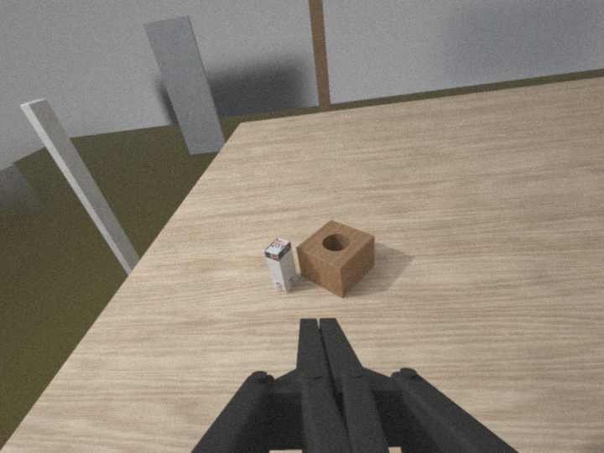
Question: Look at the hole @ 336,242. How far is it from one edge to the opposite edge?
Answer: roughly 33mm

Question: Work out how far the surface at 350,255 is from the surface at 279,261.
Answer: roughly 79mm

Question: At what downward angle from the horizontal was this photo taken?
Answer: roughly 35 degrees

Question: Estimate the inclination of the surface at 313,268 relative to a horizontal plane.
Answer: roughly 90 degrees

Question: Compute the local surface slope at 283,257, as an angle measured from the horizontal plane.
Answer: roughly 90 degrees

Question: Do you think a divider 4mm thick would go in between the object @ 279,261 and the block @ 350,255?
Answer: yes

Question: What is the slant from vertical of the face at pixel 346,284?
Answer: roughly 0 degrees

